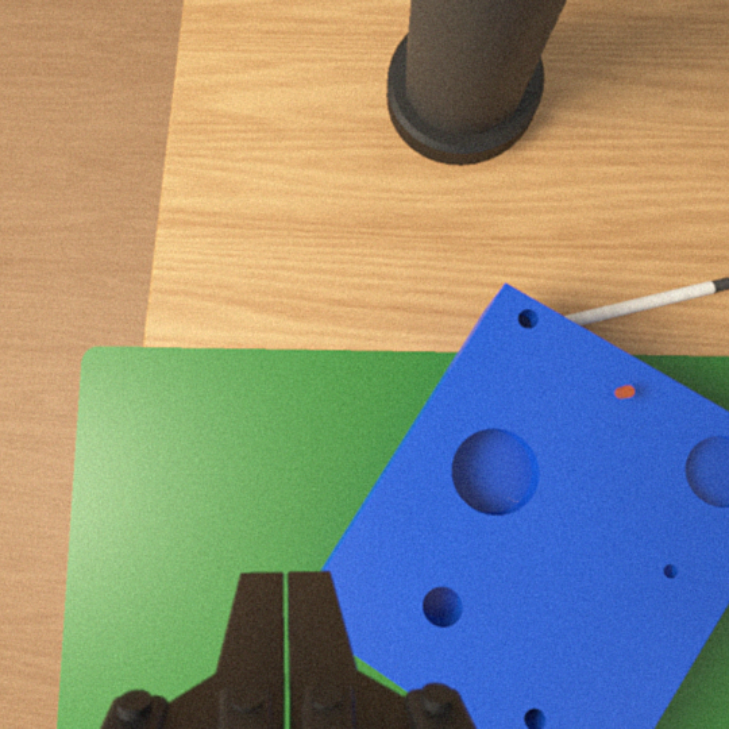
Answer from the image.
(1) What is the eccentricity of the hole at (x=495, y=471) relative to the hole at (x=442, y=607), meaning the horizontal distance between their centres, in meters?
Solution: 0.067 m
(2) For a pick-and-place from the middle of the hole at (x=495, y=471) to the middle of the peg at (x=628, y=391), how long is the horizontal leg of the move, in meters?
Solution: 0.069 m
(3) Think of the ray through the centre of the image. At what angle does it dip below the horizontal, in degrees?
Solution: 83°
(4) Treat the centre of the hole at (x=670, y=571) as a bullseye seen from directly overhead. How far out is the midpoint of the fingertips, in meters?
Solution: 0.150 m
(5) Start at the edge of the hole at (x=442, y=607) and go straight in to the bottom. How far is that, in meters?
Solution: 0.021 m
